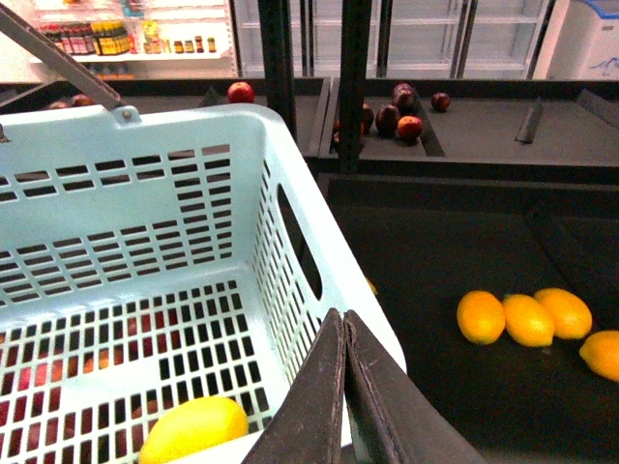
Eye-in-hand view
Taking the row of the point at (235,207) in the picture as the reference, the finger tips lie below it.
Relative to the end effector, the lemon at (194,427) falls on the left.
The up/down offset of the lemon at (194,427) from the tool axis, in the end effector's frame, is 189 mm down.
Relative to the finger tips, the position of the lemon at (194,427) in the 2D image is lower.
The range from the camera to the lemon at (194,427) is 277 mm.
